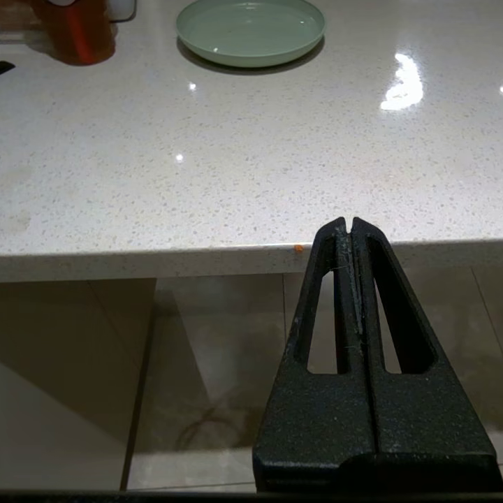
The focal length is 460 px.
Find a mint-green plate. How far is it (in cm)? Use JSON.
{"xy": [255, 33], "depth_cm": 62.6}
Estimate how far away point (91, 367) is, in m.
0.826
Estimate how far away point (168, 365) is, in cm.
124.4
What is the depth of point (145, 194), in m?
0.427
